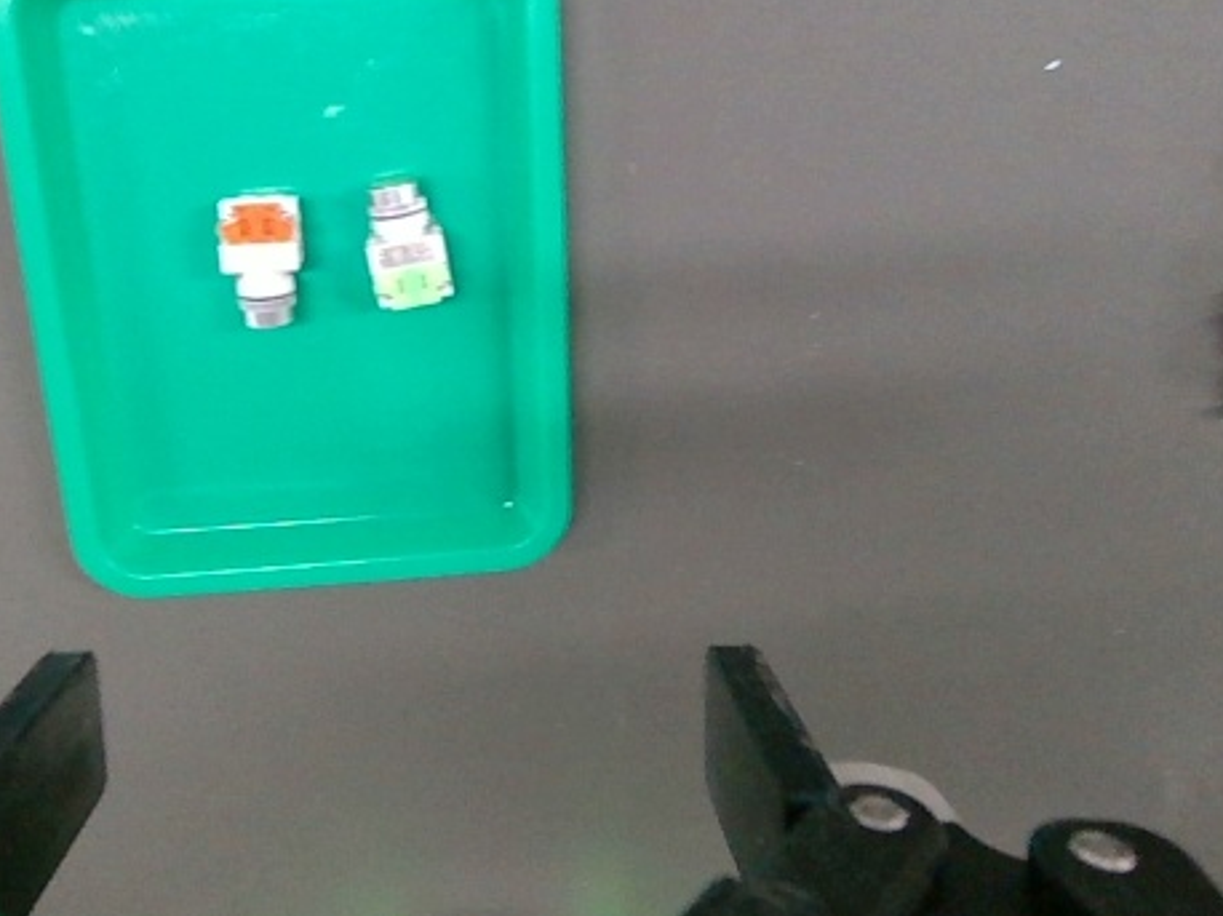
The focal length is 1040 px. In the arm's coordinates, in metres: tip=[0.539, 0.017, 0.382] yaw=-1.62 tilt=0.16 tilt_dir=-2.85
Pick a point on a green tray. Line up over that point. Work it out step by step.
Green tray: at (361, 441)
Going straight down, the gripper lands at: (411, 279)
Offset right in the image ≈ -0.030 m
Offset up in the image ≈ -0.096 m
Image right, in the arm's axes = (cos(yaw), sin(yaw)) = (cos(-1.62), sin(-1.62)) = (-0.049, -0.999)
Image up, in the arm's axes = (-sin(yaw), cos(yaw)) = (0.999, -0.049)
Move = offset right × image right + offset up × image up = -0.030 × (-0.049, -0.999) + (-0.096) × (0.999, -0.049) = (-0.094, 0.035) m
Target = tip + move = (0.539, 0.017) + (-0.094, 0.035) = (0.445, 0.052) m
Length of the move = √((-0.094)² + 0.035²) = 0.100 m
Lined up already (within 0.02 m)? 0.100 ≥ 0.02, so no
